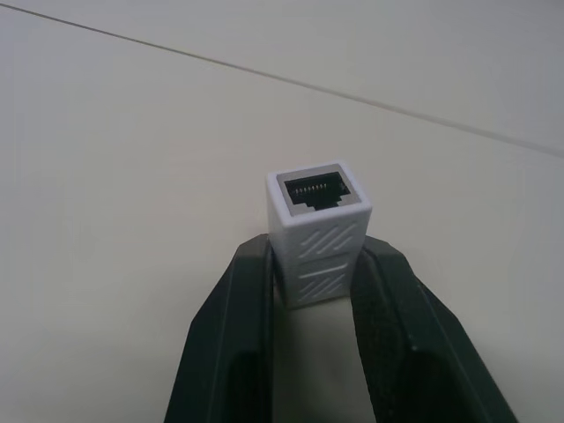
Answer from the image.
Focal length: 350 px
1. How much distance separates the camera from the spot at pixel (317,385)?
8.4 centimetres
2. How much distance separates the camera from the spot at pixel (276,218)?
7.9 centimetres
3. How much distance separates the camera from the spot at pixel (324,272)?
8.5 centimetres
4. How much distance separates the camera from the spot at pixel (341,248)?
8.0 centimetres
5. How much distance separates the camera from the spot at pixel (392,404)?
6.4 centimetres
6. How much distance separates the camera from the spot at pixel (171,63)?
16.9 centimetres
